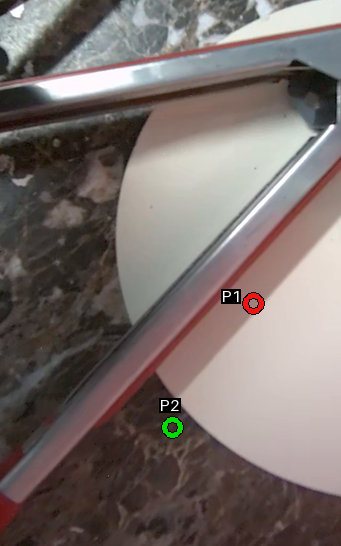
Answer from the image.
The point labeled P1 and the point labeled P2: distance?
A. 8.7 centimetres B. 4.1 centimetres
B. 4.1 centimetres

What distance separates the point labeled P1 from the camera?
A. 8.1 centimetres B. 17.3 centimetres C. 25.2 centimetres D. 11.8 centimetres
D. 11.8 centimetres

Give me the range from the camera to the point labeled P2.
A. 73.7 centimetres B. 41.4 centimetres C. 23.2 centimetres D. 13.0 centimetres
D. 13.0 centimetres

